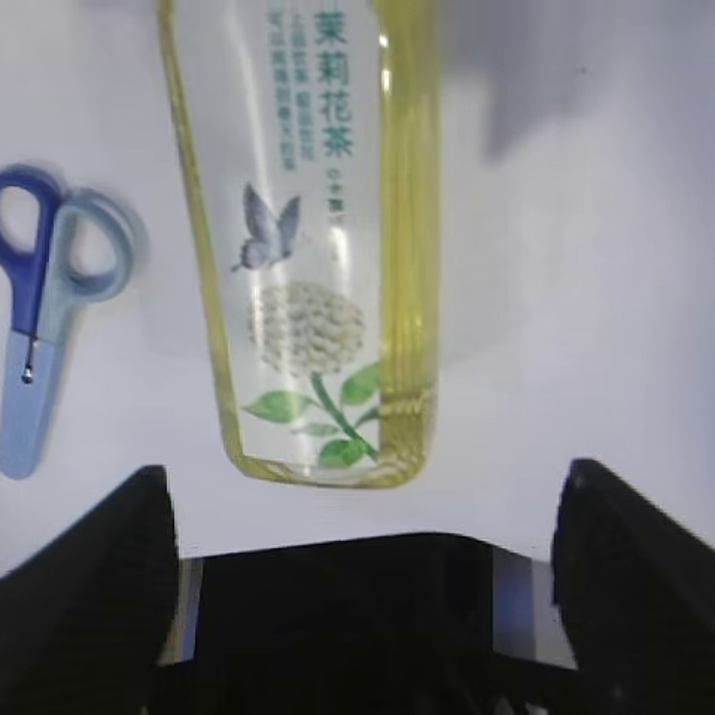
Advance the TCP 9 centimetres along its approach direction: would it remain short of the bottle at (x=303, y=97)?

no

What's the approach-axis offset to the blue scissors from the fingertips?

about 12.9 centimetres

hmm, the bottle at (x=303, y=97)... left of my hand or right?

left

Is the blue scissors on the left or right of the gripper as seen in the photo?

left

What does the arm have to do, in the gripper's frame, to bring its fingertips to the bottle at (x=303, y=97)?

left by 1.0 centimetres, then up by 5.5 centimetres, then forward by 5.7 centimetres

